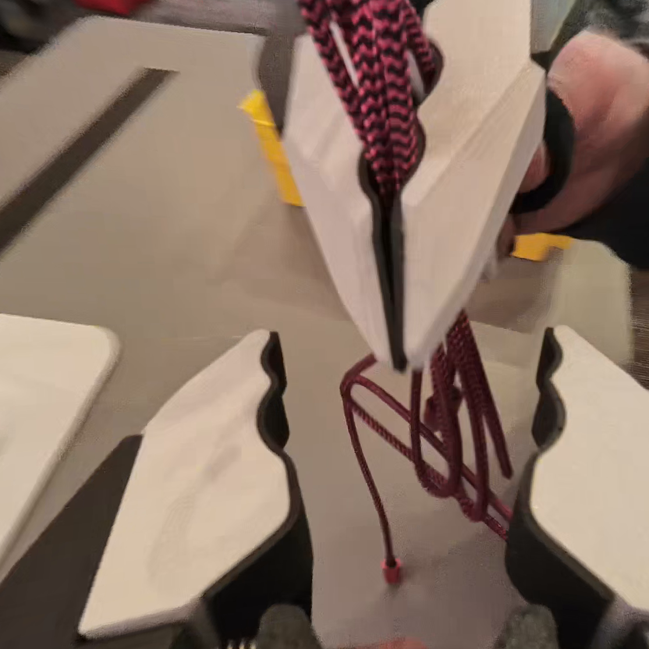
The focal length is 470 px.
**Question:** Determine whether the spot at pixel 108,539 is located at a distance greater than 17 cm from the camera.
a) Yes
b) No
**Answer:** b

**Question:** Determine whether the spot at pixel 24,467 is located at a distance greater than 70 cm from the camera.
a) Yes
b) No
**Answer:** b

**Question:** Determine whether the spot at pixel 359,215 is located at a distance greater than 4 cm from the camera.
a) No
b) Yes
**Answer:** b

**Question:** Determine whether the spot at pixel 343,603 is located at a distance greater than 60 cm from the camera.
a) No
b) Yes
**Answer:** a

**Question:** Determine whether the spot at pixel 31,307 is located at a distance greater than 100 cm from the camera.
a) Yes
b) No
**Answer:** b

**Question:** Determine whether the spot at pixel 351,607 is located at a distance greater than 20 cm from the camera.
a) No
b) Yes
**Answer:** b

